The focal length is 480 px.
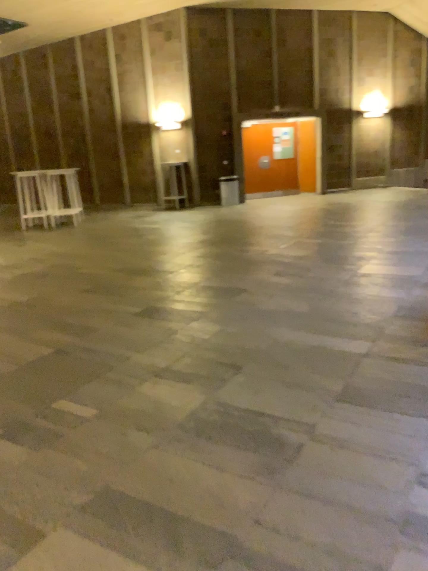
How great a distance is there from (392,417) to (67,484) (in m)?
1.47

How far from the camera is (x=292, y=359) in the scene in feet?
9.66

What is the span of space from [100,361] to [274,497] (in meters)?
1.68

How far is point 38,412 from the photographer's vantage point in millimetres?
2510

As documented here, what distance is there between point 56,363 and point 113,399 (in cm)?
75

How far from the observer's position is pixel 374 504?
65.7 inches

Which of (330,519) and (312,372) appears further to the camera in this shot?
(312,372)

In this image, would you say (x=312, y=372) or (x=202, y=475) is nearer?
(x=202, y=475)

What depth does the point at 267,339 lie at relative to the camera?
3334mm

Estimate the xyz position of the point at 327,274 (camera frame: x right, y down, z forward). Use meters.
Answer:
(1.16, -0.05, 4.85)

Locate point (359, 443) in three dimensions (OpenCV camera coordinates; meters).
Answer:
(0.62, 0.70, 2.03)

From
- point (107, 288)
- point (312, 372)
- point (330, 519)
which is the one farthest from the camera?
point (107, 288)

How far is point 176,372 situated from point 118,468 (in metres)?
0.92

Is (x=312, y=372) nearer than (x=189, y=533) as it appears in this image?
No

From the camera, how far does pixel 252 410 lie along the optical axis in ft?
7.79

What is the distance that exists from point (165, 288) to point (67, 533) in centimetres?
315

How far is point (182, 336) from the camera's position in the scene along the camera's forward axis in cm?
345

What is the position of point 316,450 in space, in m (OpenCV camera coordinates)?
(0.43, 0.72, 2.00)

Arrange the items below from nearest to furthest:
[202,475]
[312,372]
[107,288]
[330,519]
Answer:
[330,519] → [202,475] → [312,372] → [107,288]

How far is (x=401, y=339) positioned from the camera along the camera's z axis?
3.15m

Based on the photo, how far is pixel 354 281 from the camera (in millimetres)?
4570

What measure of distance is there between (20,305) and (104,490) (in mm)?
2918

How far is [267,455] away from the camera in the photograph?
200cm
